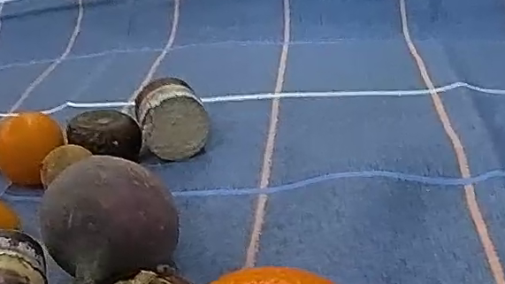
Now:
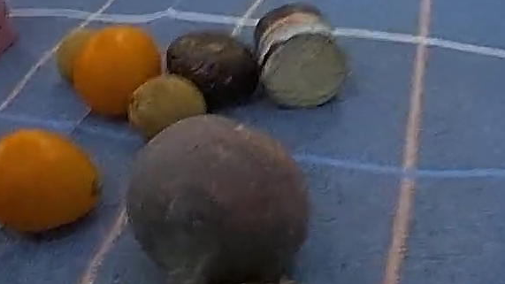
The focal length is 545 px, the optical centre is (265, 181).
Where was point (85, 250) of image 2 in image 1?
hidden
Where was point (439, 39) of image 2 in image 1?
[293, 92]
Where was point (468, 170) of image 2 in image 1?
[312, 180]
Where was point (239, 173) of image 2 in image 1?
[116, 186]
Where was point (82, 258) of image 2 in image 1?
hidden
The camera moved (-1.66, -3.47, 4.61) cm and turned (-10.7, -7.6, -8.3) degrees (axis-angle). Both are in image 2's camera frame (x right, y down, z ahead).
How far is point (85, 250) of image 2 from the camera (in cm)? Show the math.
Same point in image 1: hidden, so can't triangulate
Depth by eye ≈ 16.7 cm
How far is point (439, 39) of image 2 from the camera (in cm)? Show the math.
Same point in image 1: (293, 92)
Lens distortion: too large to triangulate
Depth by eye ≈ 24.8 cm
